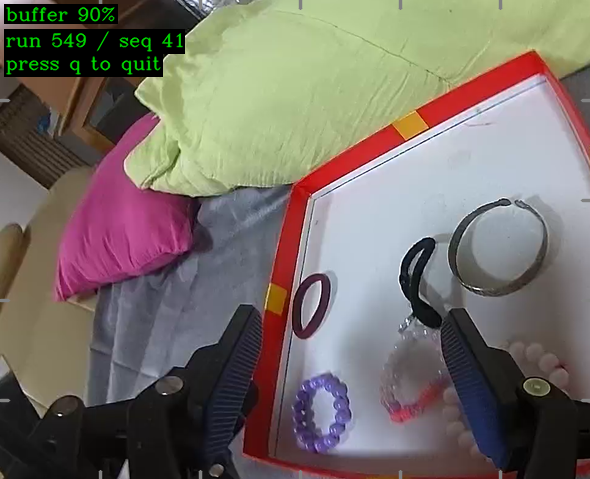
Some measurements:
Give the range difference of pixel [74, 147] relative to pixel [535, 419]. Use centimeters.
About 370.4 cm.
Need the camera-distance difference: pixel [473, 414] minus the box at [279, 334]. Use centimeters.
About -23.3 cm.
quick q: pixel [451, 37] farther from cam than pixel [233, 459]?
No.
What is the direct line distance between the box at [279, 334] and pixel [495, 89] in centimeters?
About 26.6 cm.
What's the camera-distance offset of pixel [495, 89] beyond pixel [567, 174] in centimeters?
About 6.5 cm.
